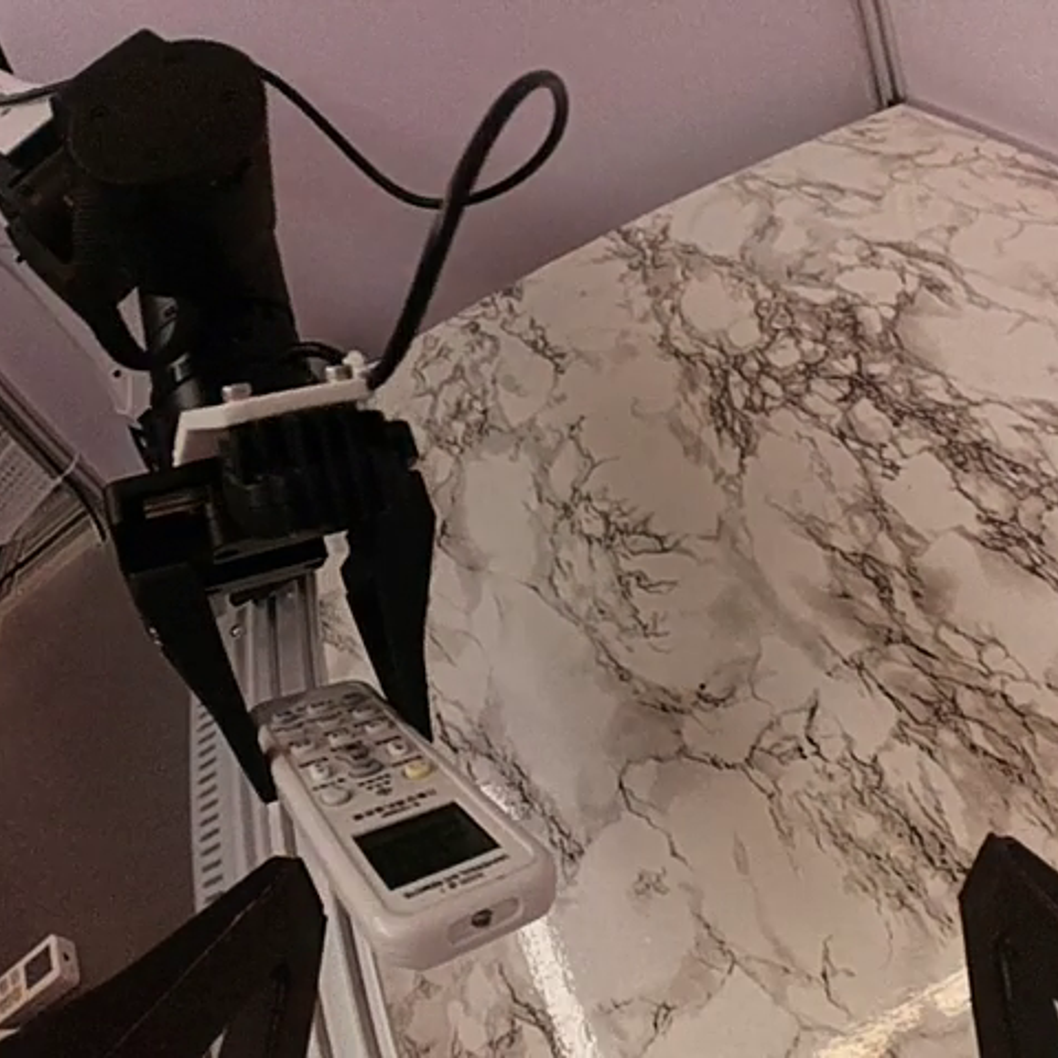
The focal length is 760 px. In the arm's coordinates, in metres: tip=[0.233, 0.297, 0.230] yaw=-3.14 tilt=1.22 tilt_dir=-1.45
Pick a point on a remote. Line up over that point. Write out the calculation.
Remote: at (393, 827)
Where the gripper would land: (812, 1016)
Offset right in the image ≈ -0.083 m
Offset up in the image ≈ 0.036 m
Image right, in the arm's axes = (cos(yaw), sin(yaw)) = (cos(-3.14), sin(-3.14)) = (-1.000, -0.002)
Image up, in the arm's axes = (-sin(yaw), cos(yaw)) = (0.002, -1.000)
Move = offset right × image right + offset up × image up = -0.083 × (-1.000, -0.002) + 0.036 × (0.002, -1.000) = (0.083, -0.036) m
Goal = tip + move = (0.233, 0.297) + (0.083, -0.036) = (0.316, 0.261) m
Distance to move = √(0.083² + (-0.036)²) = 0.090 m
Lined up already (within 0.02 m)? 0.090 ≥ 0.02, so no
